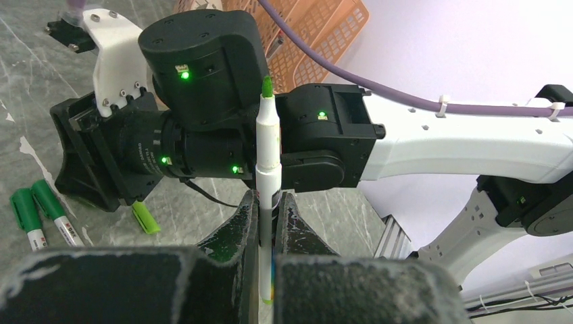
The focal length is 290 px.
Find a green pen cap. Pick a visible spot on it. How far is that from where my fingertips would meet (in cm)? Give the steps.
Where the fingertips would meet: at (273, 198), depth ≈ 14.9 cm
Green pen cap: at (44, 197), depth ≈ 27.2 cm
Ahead = object depth - fingertip depth = 27.2 - 14.9 = 12.3 cm
Right of the fingertips ≈ -22.1 cm
Down from the fingertips ≈ 1.4 cm
Straight-line distance = sqrt(ahead^2 + right^2 + down^2) = sqrt(12.3^2 + (-22.1)^2 + 1.4^2) = 25.3 cm
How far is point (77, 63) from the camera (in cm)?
38.6
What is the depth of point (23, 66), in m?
0.34
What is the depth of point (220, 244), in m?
0.08
